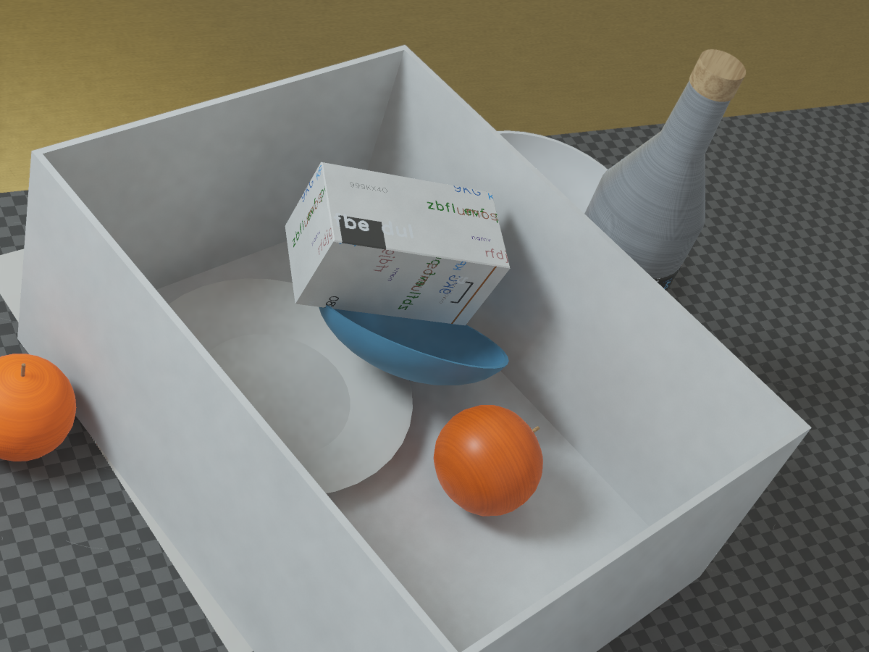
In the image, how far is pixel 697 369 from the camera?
87.5cm

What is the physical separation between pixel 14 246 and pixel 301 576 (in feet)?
1.280

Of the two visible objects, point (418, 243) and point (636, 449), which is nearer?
point (418, 243)

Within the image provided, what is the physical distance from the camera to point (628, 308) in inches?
35.52

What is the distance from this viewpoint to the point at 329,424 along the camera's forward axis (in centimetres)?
94.0

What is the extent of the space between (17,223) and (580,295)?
0.417 m

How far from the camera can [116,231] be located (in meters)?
0.908

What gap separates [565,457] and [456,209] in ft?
0.672

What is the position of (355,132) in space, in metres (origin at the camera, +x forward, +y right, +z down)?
(1.015, -0.059, -0.145)

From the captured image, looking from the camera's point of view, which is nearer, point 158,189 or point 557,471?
point 158,189

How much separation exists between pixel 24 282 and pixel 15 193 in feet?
0.527

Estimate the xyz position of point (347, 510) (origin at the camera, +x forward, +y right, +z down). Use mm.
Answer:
(900, -58, 123)

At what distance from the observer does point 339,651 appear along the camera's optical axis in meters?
0.733

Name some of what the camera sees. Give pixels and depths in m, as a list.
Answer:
- box (394,245): 0.867 m

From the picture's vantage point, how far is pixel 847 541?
1007 mm

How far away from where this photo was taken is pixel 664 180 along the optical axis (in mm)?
871

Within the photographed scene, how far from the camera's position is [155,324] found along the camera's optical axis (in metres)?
0.764
